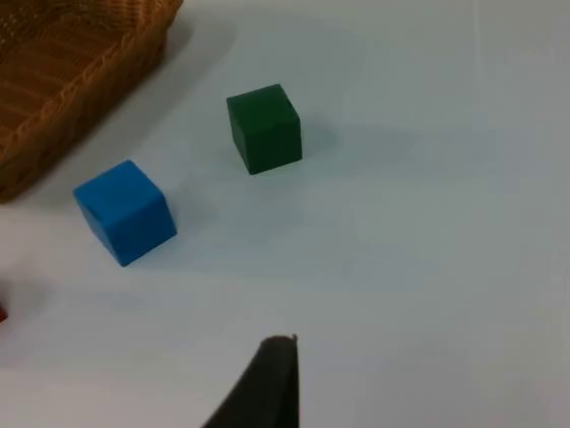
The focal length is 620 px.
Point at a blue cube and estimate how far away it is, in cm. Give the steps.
Position in the image: (125, 209)
Edges: (103, 172), (150, 249)
Span in pixels = sqrt((150 - 103)**2 + (249 - 172)**2) = 90 px
Physical span ~ 6.8 cm
Depth = focal length * physical span / span in pixels = 620 * 6.8 / 90 = 46.8 cm
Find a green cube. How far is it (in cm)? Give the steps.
Position in the image: (265, 122)
Edges: (255, 91), (277, 166)
Span in pixels = sqrt((277 - 255)**2 + (166 - 91)**2) = 78 px
Physical span ~ 6.5 cm
Depth = focal length * physical span / span in pixels = 620 * 6.5 / 78 = 51.7 cm
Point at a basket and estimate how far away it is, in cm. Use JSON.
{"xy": [84, 23], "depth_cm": 66.4}
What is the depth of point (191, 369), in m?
0.416
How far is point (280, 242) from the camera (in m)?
0.482
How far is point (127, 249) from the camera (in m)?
0.463
